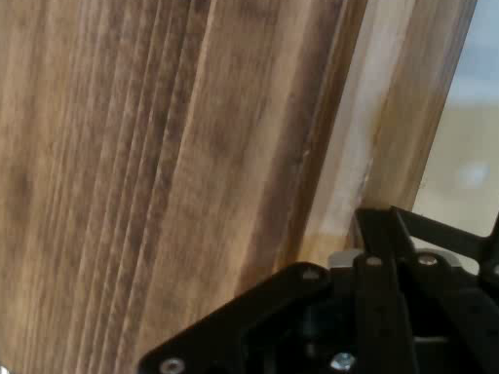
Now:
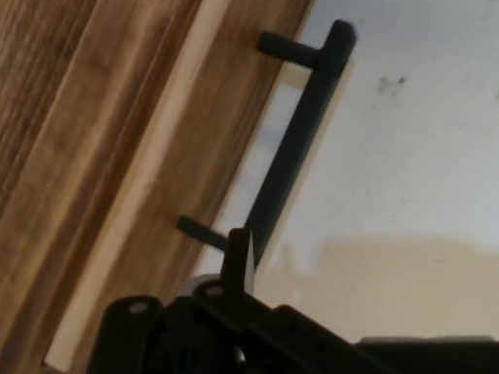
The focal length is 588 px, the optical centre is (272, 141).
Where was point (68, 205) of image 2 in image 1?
[251, 238]
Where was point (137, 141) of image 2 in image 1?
[335, 122]
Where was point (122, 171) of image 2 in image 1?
[319, 172]
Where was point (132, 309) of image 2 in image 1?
on the gripper
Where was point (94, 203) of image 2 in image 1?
[289, 229]
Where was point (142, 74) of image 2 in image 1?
[333, 13]
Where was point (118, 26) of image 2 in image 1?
out of view
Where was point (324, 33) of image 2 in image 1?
out of view
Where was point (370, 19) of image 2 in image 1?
out of view
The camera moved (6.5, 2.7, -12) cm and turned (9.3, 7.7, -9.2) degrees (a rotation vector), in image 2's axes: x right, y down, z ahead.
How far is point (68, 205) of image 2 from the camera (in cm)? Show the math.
Same point in image 1: (251, 238)
Lens distortion: small
Without the rotation = (251, 238) rotated by (-9.3, -7.7, 9.2) degrees = (144, 330)
Parallax in y = 330 - 205 = 125 px
Pixels from centre = 330 - 141 = 189 px
Depth = (focal length × move down - pixels from centre × move ahead) / parallax = (588 × 2.7 - 189 × (-12)) / 125 = (1587.6 - (-2268)) / 125 = 3855.6 / 125 = 30.8 cm
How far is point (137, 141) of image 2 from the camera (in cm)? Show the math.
Same point in image 1: (335, 122)
Lens distortion: small
Without the rotation = (335, 122) rotated by (-9.3, -7.7, 9.2) degrees = (251, 221)
Parallax in x = 251 - 137 = 114 px
Pixels from centre = 251 - 272 = -21 px
Depth = (focal length × move right - pixels from centre × move ahead) / parallax = (588 × 6.5 - (-21) × (-12)) / 114 = (3822 - 252) / 114 = 3570 / 114 = 31.3 cm
